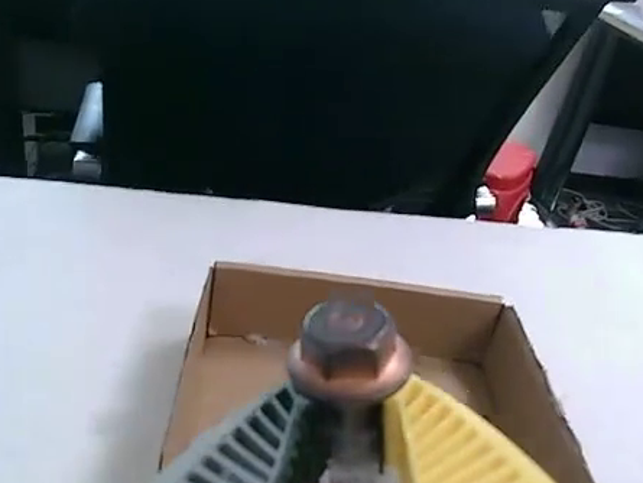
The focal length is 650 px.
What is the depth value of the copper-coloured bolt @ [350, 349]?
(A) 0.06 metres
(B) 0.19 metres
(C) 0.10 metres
(C) 0.10 metres
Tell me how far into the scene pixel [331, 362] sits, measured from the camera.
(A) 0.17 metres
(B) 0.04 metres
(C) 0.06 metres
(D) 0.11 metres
(D) 0.11 metres
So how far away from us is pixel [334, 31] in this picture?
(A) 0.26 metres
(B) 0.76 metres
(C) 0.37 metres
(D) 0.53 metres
(D) 0.53 metres
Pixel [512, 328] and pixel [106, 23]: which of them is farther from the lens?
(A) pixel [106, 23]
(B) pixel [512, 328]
(A) pixel [106, 23]
